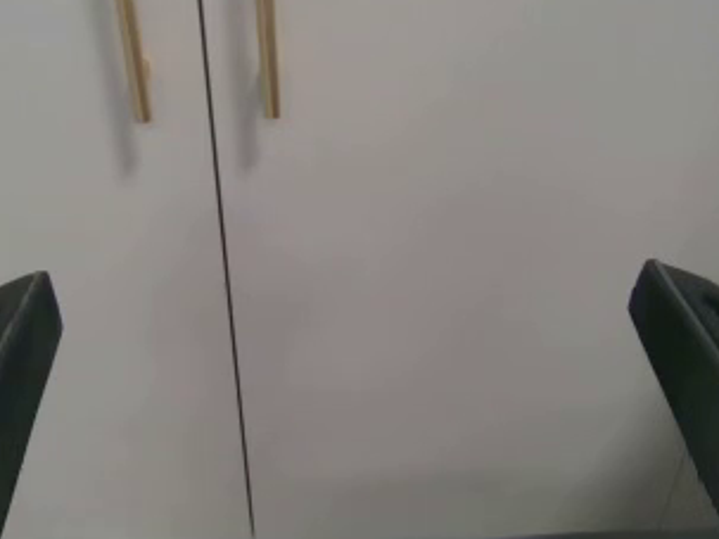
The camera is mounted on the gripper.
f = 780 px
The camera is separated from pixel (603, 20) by 497 millimetres.
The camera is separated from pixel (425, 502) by 730 millimetres.
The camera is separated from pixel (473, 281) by 592 millimetres.
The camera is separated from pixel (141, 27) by 456 millimetres.
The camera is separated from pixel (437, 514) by 740 millimetres.
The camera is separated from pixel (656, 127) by 542 millimetres.
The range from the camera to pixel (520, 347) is 634 millimetres.
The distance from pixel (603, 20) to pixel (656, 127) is 88 millimetres.
